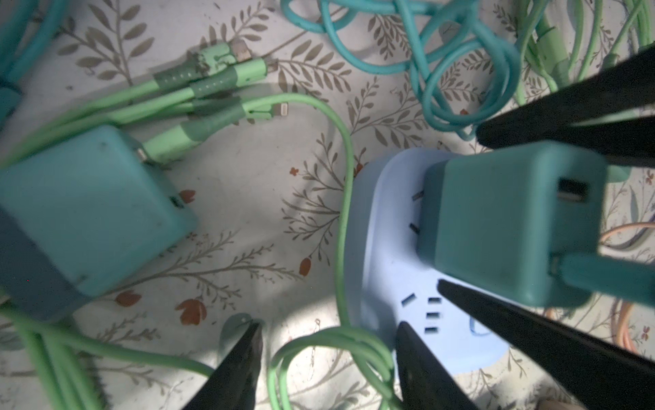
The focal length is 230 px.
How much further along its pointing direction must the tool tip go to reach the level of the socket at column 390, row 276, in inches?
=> About 0.5 in.
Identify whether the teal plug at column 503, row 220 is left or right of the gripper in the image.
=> Right.
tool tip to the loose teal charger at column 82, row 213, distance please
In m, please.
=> About 0.091 m.
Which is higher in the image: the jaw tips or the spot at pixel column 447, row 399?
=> The jaw tips.
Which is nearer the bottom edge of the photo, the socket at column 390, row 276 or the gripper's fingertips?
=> The gripper's fingertips.
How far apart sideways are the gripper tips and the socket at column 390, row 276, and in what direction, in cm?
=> Right: 2.8 cm.
